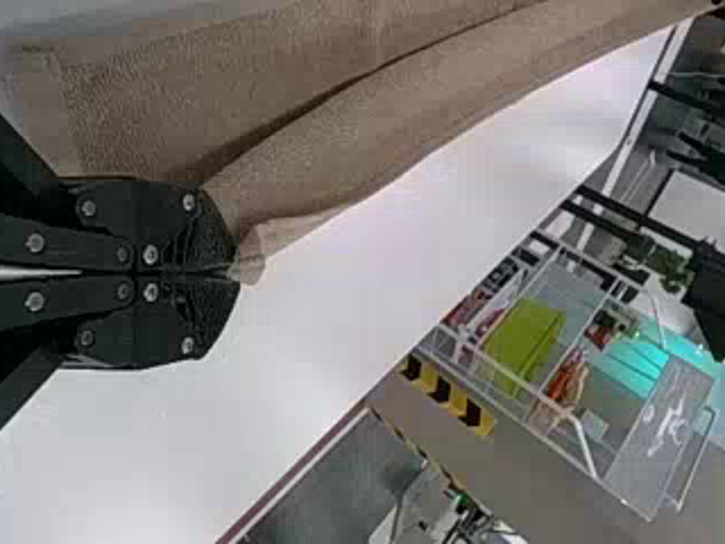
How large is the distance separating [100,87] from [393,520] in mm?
7522

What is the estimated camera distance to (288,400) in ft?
1.637

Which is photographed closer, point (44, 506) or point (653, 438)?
point (44, 506)

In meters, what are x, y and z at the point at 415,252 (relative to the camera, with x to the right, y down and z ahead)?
(0.060, -0.021, 0.546)

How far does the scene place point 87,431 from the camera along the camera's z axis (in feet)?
1.040

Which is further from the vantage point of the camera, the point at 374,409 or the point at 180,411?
the point at 374,409

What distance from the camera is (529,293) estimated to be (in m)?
2.325

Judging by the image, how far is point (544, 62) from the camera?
0.498 metres

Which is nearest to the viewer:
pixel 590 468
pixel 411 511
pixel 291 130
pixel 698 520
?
pixel 291 130

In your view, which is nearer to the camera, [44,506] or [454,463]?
[44,506]

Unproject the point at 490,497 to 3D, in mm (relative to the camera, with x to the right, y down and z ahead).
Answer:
(709, 1246, 2663)

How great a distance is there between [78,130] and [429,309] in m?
0.514

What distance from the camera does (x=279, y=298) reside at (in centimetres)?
39.6

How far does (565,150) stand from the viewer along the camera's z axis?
30.60 inches

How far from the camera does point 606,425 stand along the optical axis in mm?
2287

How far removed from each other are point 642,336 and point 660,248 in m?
8.483

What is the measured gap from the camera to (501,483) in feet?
8.169

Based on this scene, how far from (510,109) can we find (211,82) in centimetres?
38.2

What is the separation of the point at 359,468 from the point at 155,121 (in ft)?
13.366

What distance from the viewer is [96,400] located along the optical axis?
309 millimetres

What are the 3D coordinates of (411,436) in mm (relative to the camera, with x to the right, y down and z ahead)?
(299, 994, 2963)

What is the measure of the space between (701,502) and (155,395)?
2.529 metres

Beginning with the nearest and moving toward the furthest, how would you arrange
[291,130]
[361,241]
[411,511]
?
[291,130], [361,241], [411,511]
